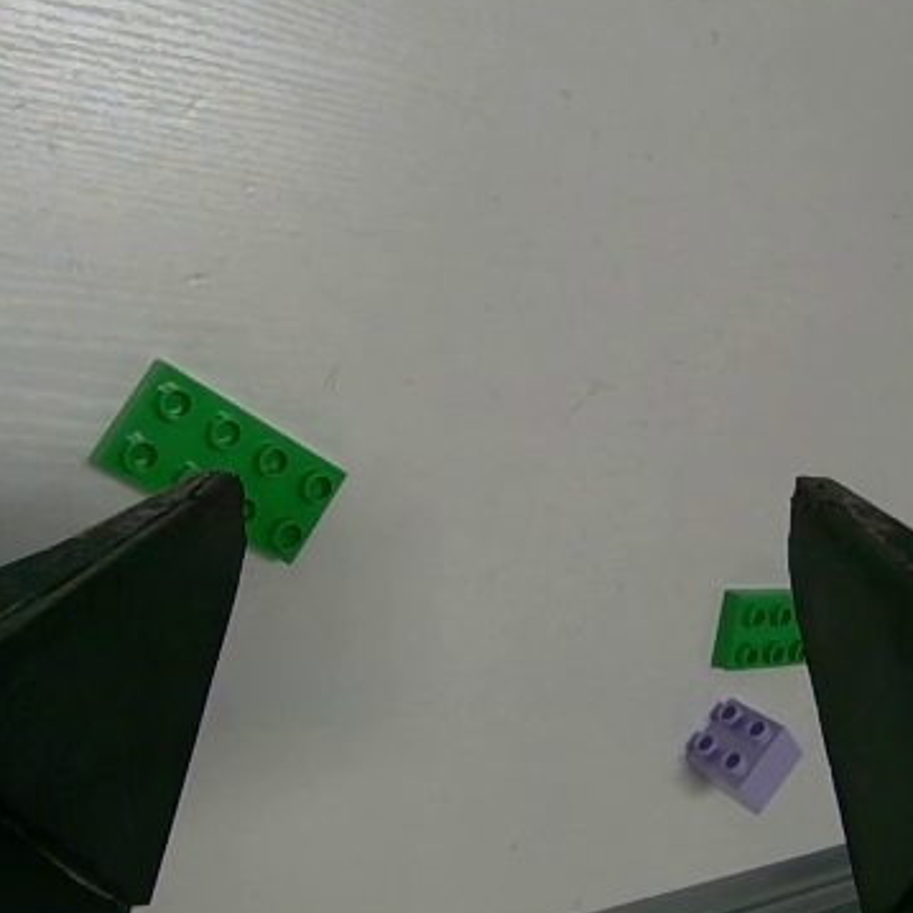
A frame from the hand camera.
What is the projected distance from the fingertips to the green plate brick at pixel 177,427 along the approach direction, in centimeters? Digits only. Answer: 7.8
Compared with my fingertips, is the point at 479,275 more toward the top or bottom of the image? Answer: top
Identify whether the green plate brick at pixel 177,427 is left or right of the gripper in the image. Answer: left
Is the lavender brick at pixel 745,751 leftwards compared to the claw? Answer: no
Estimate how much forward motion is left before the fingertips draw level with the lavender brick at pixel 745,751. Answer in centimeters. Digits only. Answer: 5.7
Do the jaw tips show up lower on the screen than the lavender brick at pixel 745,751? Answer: no
